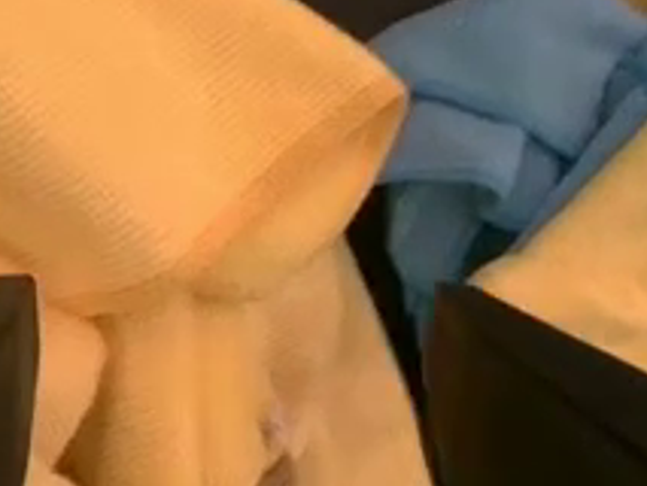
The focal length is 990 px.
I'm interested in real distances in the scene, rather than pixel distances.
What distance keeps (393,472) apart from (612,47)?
0.558 feet

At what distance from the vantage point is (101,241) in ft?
0.607

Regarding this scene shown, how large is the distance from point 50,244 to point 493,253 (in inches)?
7.75

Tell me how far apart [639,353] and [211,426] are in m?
0.206

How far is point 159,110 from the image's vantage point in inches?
7.51

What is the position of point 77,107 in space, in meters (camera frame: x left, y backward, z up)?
(0.046, -0.179, 0.025)

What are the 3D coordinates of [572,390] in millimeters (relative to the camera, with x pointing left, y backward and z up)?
(-19, -84, -11)

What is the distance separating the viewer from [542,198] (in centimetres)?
34.7

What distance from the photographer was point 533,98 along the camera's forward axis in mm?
343

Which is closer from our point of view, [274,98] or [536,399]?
[536,399]

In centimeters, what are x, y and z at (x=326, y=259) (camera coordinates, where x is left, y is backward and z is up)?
(0.1, -32.3, -0.5)

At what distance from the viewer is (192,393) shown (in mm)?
207

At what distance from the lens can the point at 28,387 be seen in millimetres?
97

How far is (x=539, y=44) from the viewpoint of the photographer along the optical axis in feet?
1.145

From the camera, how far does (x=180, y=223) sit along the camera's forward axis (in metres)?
0.191

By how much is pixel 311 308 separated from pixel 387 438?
0.048 m

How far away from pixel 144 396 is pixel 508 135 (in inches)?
7.04

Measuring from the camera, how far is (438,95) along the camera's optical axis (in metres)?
0.335

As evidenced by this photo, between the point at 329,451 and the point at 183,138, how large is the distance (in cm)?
14.8
